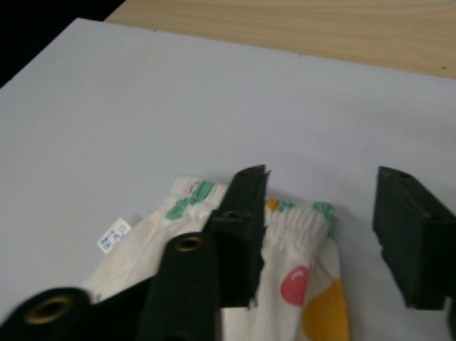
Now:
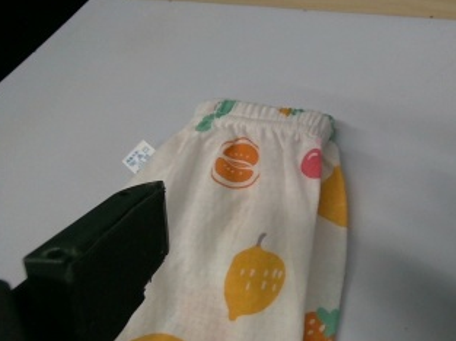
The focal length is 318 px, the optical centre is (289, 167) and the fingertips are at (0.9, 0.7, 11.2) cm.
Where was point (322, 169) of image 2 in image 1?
[307, 292]
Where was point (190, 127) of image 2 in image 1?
[162, 210]
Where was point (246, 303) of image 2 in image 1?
out of view
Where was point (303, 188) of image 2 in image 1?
[279, 318]
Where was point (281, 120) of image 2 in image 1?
[266, 218]
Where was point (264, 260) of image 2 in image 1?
out of view
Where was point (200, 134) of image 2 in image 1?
[169, 225]
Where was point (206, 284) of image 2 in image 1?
out of view
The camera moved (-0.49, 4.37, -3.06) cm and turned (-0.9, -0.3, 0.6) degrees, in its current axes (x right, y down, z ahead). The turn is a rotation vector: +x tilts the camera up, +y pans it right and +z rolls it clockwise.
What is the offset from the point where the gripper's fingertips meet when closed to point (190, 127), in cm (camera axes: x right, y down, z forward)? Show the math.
In image 1: (162, 210)
Lens distortion: small
Corrected for the turn = (162, 210) rotated by (0.9, 0.3, -0.6) degrees = (165, 206)
Disparity in y = 206 − 127 = 79 px
Pixels from centre = 206 − 167 = 39 px
Depth = (focal length × move down − pixels from centre × move ahead) ÷ disparity = (318 × 4.37 − 39 × (-3.06)) ÷ 79 = (1389.66 − (-119.34)) ÷ 79 = 1509 ÷ 79 = 19.1 cm
Right of the camera = (x − centre x) × depth ÷ focal length = (190 − 289) × 19.1 ÷ 318 = -5.9 cm
Down from the camera = (y − centre y) × depth ÷ focal length = (127 − 167) × 19.1 ÷ 318 = -2.4 cm
Offset = (right, down, depth) − fingertips = (-5.9, -2.4, 19.1) − (0.9, 0.7, 11.2) = (-6.8, -3.1, 7.9) cm
Between the fingers? no
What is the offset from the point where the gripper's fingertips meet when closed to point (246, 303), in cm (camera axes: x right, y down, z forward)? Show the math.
In image 1: out of view, so can't triangulate
Depth ≈ 13.9 cm
Right of the camera = (x − centre x) × depth ÷ focal length = (246 − 289) × 13.9 ÷ 318 = -1.9 cm
Down from the camera = (y − centre y) × depth ÷ focal length = (303 − 167) × 13.9 ÷ 318 = 5.9 cm
Offset = (right, down, depth) − fingertips = (-1.9, 5.9, 13.9) − (0.9, 0.7, 11.2) = (-2.8, 5.2, 2.7) cm
Between the fingers? no
